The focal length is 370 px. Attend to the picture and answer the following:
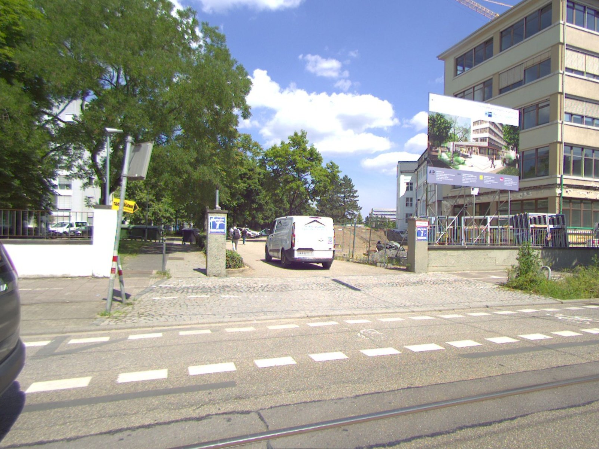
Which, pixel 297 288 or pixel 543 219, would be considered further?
pixel 543 219

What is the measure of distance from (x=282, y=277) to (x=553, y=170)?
93.0 ft

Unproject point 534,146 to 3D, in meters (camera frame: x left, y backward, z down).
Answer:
(-20.12, -31.21, -6.40)

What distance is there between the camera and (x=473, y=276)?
12419mm

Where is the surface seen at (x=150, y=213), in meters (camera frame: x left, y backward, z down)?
(19.70, -49.16, -1.39)

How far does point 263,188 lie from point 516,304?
123ft

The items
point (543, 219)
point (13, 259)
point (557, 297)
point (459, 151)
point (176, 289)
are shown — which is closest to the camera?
point (13, 259)

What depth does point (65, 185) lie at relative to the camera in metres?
58.2

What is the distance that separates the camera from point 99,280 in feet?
30.7

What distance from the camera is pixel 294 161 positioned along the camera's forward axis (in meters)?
39.1

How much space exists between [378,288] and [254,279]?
349 centimetres

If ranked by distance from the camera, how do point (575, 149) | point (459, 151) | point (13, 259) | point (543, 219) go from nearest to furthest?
point (13, 259), point (459, 151), point (543, 219), point (575, 149)

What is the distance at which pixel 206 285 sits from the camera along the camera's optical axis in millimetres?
9321

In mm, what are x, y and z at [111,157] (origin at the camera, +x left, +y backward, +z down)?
(7564, -15022, -2577)

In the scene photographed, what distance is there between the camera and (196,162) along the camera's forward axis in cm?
1809

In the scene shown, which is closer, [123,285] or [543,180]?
[123,285]

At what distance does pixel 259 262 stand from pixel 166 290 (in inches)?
253

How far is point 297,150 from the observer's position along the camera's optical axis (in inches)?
1586

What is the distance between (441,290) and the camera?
9.91 meters

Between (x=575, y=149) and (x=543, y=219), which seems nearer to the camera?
(x=543, y=219)

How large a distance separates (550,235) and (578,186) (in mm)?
15733

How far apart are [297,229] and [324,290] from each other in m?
4.10

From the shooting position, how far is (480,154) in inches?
616
